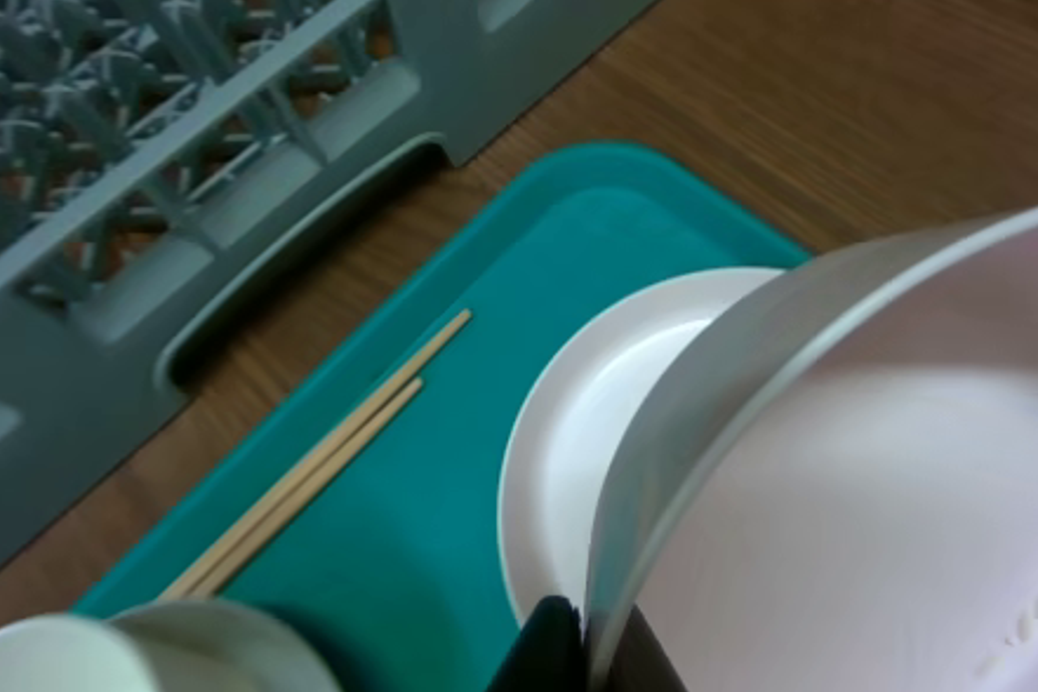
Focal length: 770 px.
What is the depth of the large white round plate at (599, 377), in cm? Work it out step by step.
Physical span: about 13.4 cm
Edges: (506, 580), (690, 273)
Span in the image = sqrt((690 - 506)^2 + (580 - 273)^2) = 358 px
Distance = focal length * physical span / span in the image = 770 * 13.4 / 358 = 28.8 cm
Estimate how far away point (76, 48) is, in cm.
37.7
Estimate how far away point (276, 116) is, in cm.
27.1
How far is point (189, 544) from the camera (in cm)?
29.0
